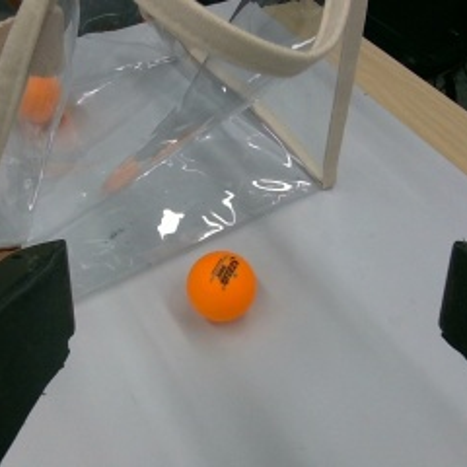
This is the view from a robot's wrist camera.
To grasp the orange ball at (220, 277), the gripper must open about 3.8 cm.
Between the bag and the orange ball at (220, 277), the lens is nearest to the orange ball.
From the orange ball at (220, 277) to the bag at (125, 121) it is 18.9 cm.
